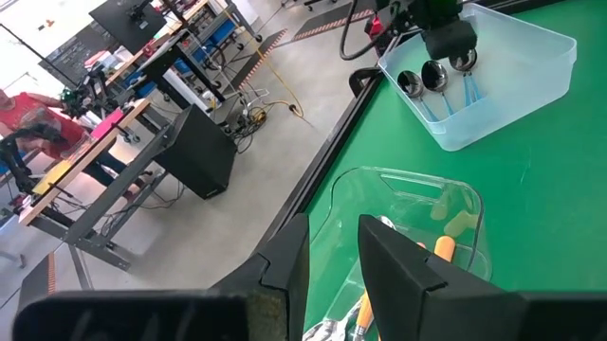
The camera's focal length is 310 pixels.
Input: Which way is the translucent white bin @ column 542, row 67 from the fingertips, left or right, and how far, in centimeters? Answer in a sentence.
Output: The lateral move that lines the hand up with the translucent white bin @ column 542, row 67 is 27.4 cm right.
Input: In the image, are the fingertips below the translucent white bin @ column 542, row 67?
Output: Yes.
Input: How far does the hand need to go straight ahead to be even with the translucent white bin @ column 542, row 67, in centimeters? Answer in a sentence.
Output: The along-axis distance from the fingertips to the translucent white bin @ column 542, row 67 works out to 29.3 cm.
